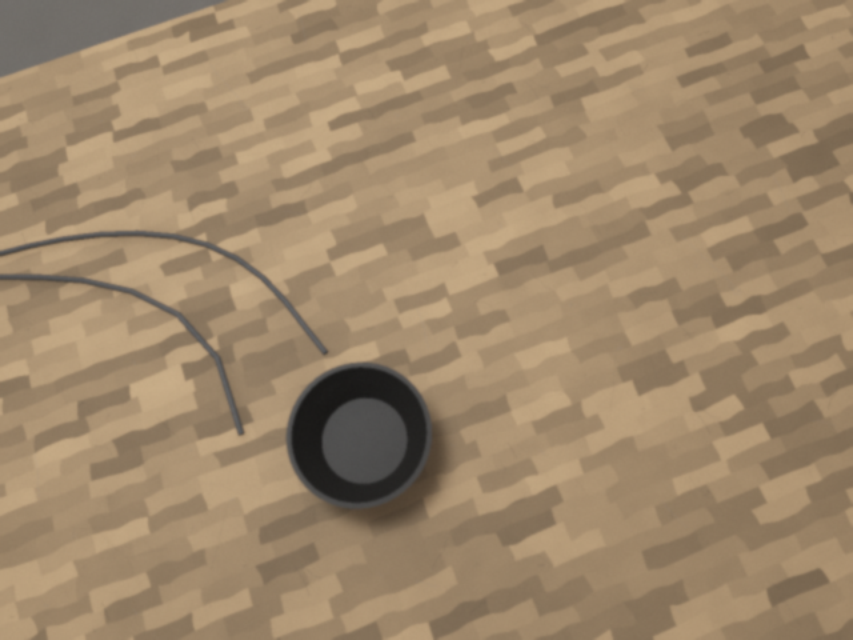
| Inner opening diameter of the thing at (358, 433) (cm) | 6 centimetres |
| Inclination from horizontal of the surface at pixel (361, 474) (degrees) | 0° |
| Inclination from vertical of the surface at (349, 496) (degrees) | 28° |
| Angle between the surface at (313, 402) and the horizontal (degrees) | 63° |
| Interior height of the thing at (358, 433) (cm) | 2 centimetres |
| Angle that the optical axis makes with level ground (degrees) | 71° |
